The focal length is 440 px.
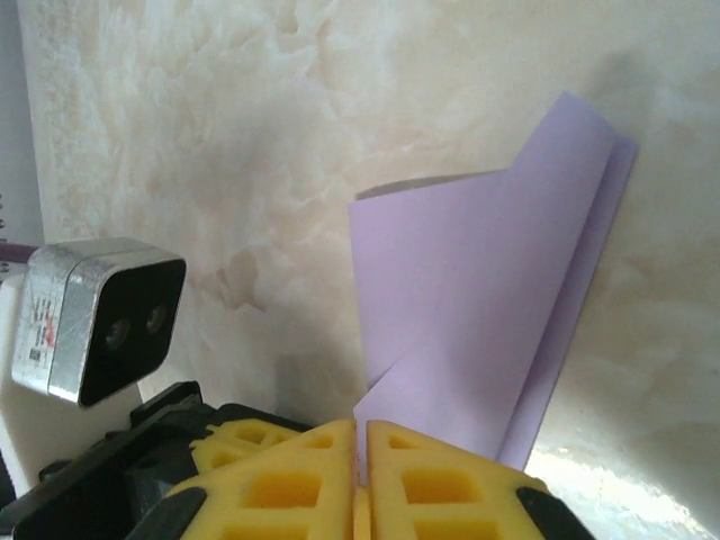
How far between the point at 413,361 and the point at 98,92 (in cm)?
34.5

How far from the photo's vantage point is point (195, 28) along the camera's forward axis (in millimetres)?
215

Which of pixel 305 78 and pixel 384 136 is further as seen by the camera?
pixel 305 78

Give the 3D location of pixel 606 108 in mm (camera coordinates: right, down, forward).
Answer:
(50, -34, 89)

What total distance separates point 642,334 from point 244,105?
169 millimetres

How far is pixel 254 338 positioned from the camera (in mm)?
201

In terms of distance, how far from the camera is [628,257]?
0.089 meters

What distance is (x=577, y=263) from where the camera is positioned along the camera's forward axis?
9.6cm

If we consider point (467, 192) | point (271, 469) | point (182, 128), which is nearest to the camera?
point (271, 469)

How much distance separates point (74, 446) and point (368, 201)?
0.130 metres

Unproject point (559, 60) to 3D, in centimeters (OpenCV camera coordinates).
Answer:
(4.3, -4.7, 9.5)

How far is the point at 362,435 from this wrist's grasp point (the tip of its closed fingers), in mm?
62

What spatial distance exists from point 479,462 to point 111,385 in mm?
115

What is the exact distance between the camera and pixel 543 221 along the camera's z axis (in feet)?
0.329

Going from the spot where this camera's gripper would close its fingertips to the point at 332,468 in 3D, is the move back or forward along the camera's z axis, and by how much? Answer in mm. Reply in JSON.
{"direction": "back", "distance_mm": 24}

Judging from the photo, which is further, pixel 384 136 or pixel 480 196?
pixel 384 136

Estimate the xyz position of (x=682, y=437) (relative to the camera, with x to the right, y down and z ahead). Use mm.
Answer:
(63, 32, 85)

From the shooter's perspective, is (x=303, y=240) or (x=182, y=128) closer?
(x=303, y=240)

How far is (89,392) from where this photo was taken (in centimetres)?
12.6

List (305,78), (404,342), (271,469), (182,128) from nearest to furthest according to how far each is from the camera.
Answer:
1. (271,469)
2. (404,342)
3. (305,78)
4. (182,128)

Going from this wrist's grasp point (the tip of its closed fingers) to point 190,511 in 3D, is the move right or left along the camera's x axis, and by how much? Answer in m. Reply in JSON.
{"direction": "left", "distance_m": 0.023}

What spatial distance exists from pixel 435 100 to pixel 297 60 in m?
0.067

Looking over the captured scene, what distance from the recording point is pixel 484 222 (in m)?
0.112

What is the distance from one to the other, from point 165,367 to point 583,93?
28.0cm

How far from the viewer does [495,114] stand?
107 mm

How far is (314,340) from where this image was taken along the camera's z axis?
0.553 feet

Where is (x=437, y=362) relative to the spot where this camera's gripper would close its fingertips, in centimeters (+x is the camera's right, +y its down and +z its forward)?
(2.1, -1.0, 3.2)
